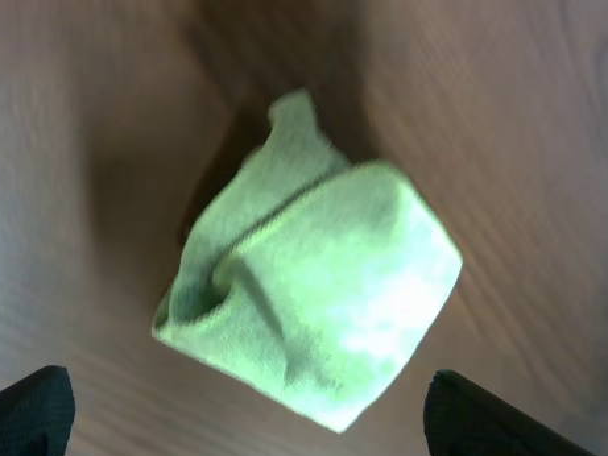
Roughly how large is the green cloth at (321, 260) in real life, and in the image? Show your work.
Actual size ≈ 11.4 cm
Edges: (243, 379), (386, 164)
Apparent size = √((386 - 243)² + (379 - 164)²) = 258 px
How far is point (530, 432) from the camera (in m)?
0.065
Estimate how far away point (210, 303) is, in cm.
19.0
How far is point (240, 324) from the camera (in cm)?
18.1
